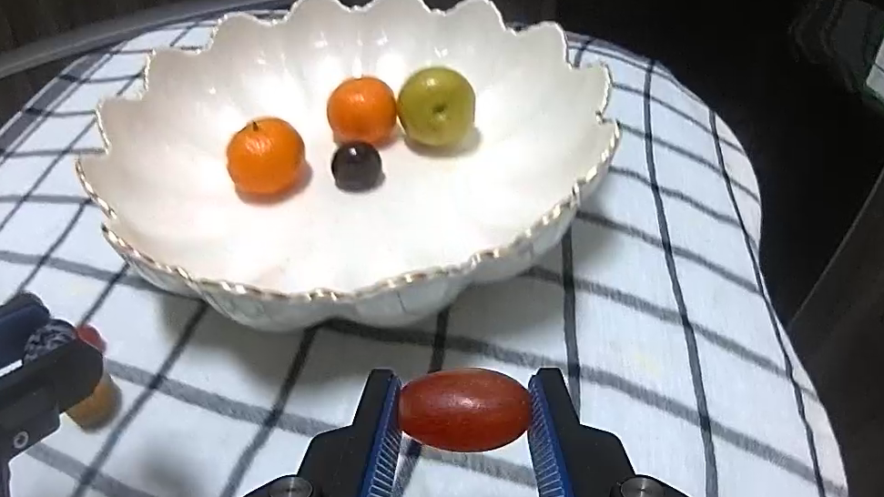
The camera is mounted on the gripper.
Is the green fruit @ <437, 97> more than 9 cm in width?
No

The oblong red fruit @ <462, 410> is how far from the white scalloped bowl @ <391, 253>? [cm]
That's roughly 17.0 cm.

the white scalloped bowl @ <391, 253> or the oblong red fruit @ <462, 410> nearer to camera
The closer one is the oblong red fruit.

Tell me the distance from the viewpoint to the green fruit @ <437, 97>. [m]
About 0.313 m from the camera.

